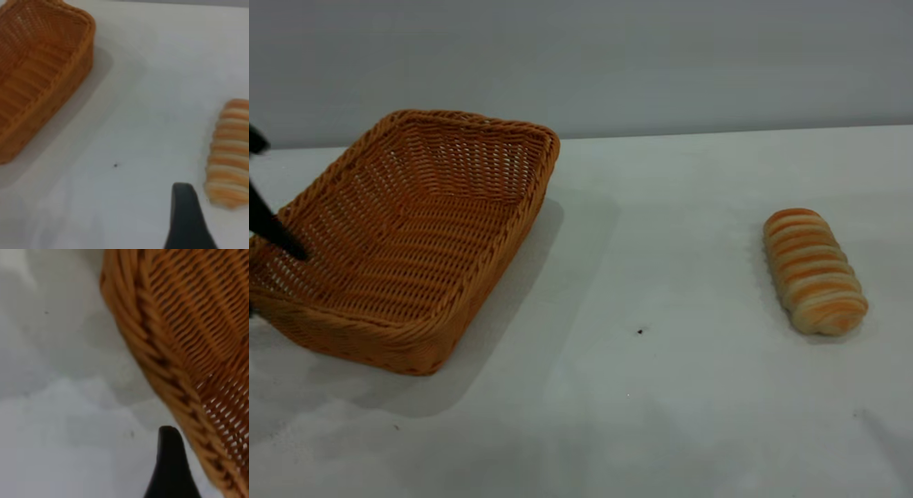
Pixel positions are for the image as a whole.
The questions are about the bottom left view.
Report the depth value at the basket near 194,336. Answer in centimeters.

Close to 25.1cm.

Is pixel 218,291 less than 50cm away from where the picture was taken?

yes

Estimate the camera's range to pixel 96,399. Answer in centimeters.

It's 23.5cm away.

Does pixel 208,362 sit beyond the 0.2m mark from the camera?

yes

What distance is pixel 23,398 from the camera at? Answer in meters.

I'd say 0.208m.

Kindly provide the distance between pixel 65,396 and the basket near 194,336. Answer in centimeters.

They're about 11.0cm apart.

